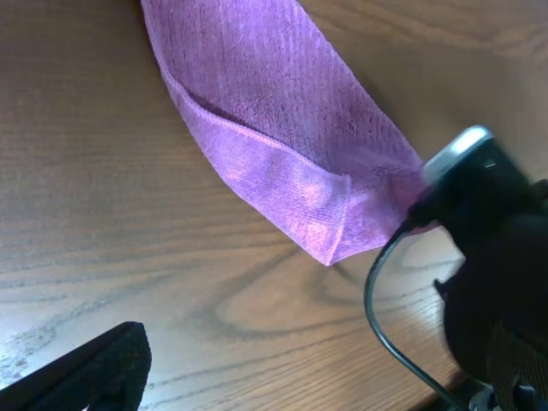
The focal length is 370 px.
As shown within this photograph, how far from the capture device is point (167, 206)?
10.18 inches

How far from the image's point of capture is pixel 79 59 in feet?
0.772

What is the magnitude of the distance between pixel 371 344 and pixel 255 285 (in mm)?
139

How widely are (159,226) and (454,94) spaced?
0.349 metres

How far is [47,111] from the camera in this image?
0.228 meters

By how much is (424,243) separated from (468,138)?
0.706 feet

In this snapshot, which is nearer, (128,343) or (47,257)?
(128,343)

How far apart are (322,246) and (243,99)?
13.0cm

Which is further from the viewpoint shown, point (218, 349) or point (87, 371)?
point (218, 349)

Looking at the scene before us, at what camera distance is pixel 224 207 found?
277 millimetres

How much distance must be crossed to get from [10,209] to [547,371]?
252 millimetres

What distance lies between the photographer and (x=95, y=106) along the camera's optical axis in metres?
0.239

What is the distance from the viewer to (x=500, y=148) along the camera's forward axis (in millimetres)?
186

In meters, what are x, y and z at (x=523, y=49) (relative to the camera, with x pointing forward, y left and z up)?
(0.475, -0.344, 0.216)

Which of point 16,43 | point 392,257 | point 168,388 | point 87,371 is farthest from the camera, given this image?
point 392,257

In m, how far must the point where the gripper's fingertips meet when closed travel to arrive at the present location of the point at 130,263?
0.183

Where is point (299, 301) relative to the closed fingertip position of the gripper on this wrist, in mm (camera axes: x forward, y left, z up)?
(212, -13, -46)

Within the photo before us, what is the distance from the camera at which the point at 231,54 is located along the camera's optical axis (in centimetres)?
27.6

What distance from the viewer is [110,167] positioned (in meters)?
0.243

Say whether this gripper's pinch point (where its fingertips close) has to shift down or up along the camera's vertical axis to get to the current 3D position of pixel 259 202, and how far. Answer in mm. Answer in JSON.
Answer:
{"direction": "up", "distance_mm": 36}

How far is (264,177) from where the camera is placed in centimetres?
27.9

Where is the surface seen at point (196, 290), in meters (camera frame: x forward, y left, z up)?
(0.267, 0.053, -0.060)

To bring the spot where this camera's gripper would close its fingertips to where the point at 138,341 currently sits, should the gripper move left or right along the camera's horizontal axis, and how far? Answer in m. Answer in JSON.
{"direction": "left", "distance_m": 0.043}

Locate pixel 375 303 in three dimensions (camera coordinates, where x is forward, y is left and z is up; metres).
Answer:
(0.346, -0.097, -0.093)

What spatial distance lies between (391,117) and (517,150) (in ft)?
0.785

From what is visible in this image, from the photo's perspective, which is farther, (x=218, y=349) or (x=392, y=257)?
(x=392, y=257)

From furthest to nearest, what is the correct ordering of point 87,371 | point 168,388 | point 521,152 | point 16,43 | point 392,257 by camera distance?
point 521,152, point 392,257, point 168,388, point 16,43, point 87,371
